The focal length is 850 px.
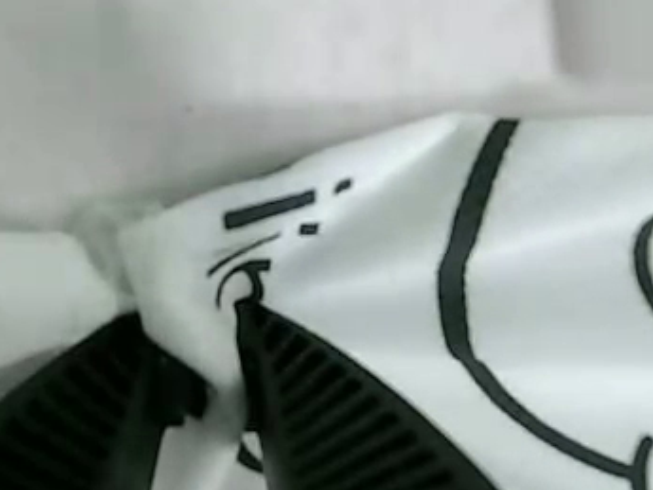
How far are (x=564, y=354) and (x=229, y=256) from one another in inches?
2.41

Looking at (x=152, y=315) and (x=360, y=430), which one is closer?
(x=360, y=430)

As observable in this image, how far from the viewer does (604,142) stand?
0.471 ft

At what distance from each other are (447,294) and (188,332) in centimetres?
4.4

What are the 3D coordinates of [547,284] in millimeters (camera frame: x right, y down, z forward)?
(36, 6, 146)

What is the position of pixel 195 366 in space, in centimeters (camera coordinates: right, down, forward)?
(-1.9, 1.8, 12.6)

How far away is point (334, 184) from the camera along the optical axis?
137 mm

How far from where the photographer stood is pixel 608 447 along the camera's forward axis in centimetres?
15.9

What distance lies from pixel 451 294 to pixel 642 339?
35mm

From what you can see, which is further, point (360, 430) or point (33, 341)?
point (33, 341)

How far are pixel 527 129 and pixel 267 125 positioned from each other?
42mm

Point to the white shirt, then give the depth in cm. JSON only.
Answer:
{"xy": [551, 267], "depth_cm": 14.5}

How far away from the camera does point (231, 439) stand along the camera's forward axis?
5.34 inches

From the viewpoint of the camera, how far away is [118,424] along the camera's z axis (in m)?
0.105

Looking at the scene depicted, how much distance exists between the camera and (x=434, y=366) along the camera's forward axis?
5.86 inches

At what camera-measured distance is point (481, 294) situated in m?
0.144

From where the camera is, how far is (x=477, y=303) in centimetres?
14.5
